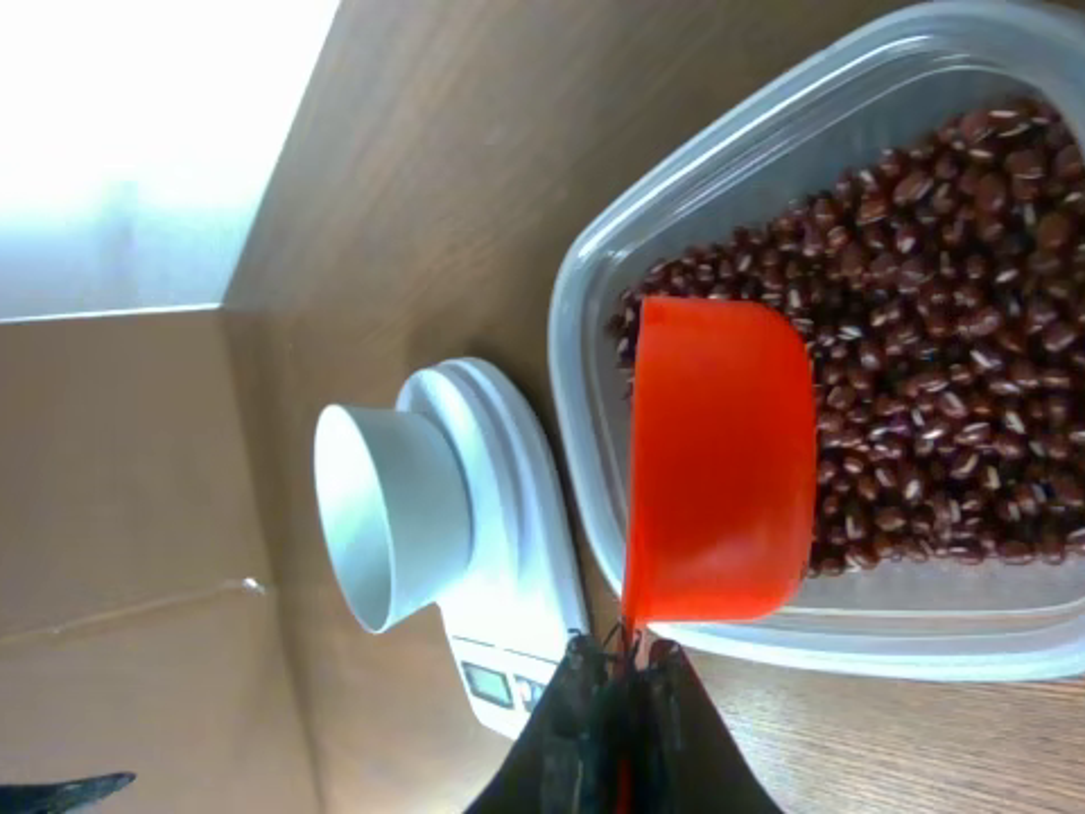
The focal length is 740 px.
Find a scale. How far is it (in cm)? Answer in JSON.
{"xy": [500, 579], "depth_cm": 36.8}
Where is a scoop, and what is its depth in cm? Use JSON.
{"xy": [722, 475], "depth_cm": 9.3}
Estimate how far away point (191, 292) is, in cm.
102.4
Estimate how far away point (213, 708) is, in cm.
101.1
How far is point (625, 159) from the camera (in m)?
0.300
